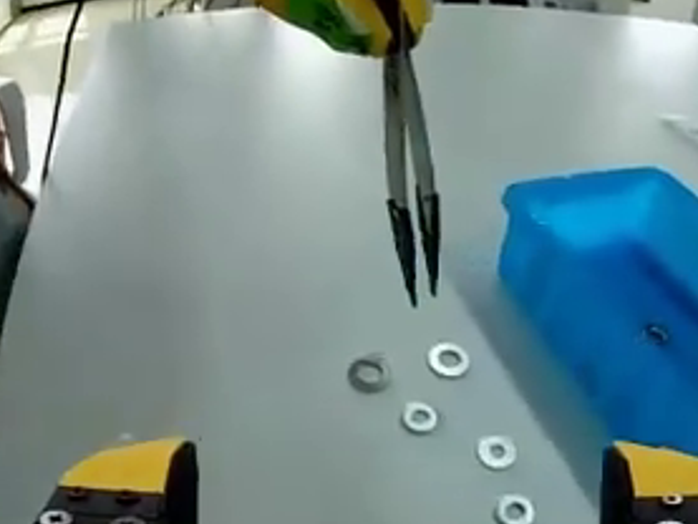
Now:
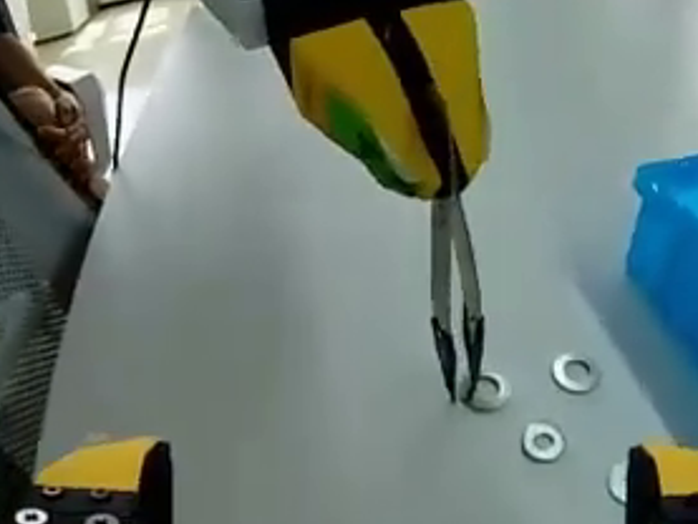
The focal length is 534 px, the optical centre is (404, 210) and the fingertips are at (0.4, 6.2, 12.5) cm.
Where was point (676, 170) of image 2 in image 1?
[546, 188]
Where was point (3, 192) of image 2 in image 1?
out of view
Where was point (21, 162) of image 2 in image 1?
out of view
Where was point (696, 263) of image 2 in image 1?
[558, 273]
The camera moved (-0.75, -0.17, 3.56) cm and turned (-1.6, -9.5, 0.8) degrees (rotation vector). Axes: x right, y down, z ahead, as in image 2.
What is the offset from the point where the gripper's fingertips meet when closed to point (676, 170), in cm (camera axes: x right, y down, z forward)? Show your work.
Same point in image 1: (546, 188)
Lens distortion: too large to triangulate
Depth by eye ≈ 22.0 cm
Right of the camera ≈ 12.4 cm
Down from the camera ≈ -1.8 cm
From the fingertips = (right, down, depth) - fingertips = (12.4, -1.8, 22.0) - (0.4, 6.2, 12.5) = (12.0, -8.0, 9.5) cm
Between the fingers? no
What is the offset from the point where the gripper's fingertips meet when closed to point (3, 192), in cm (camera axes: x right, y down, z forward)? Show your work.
Same point in image 1: out of view, so can't triangulate
Depth by eye ≈ 22.4 cm
Right of the camera ≈ -21.2 cm
Down from the camera ≈ -0.9 cm
From the fingertips = (right, down, depth) - fingertips = (-21.2, -0.9, 22.4) - (0.4, 6.2, 12.5) = (-21.6, -7.1, 9.9) cm
Between the fingers? no
